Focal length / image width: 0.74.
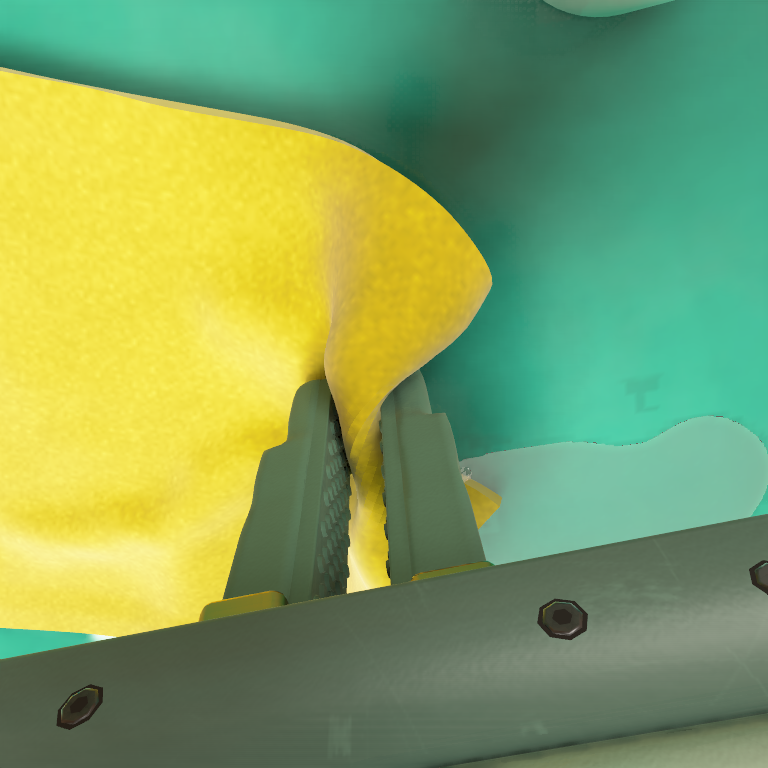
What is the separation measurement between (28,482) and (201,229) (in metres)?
0.100

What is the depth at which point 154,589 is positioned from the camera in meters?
0.190

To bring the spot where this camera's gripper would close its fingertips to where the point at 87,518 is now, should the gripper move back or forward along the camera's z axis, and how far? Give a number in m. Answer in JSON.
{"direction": "forward", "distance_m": 0.025}

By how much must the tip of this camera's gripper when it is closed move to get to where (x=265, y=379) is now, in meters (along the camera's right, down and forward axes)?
(-0.027, -0.006, 0.003)

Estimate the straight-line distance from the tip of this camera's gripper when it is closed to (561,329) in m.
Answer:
0.056

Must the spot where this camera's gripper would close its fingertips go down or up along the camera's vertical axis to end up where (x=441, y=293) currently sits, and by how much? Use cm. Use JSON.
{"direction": "up", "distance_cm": 2.4}

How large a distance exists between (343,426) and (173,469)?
0.073m

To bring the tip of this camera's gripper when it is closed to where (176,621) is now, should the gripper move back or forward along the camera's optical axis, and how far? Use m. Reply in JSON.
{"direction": "forward", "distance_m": 0.040}

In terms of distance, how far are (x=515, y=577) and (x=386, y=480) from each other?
4.5 cm

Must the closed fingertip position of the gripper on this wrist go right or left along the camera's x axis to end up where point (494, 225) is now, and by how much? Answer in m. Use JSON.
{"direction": "right", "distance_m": 0.033}

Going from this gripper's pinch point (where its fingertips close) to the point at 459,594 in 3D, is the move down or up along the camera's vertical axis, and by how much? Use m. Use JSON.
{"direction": "down", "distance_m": 0.017}

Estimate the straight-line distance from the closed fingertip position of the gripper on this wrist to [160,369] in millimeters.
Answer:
58

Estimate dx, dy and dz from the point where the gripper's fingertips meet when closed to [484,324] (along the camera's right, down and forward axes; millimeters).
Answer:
(32, -21, 1)

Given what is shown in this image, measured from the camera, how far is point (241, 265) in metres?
0.143

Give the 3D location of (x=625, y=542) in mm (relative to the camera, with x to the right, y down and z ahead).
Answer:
(27, 17, 63)

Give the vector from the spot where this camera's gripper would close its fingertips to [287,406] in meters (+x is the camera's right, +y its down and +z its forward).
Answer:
(-0.021, 0.001, 0.006)

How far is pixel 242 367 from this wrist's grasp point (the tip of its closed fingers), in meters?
0.034

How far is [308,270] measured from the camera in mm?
141

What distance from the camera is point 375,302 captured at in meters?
0.121

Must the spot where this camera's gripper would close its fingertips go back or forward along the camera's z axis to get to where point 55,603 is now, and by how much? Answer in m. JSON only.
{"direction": "forward", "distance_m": 0.043}
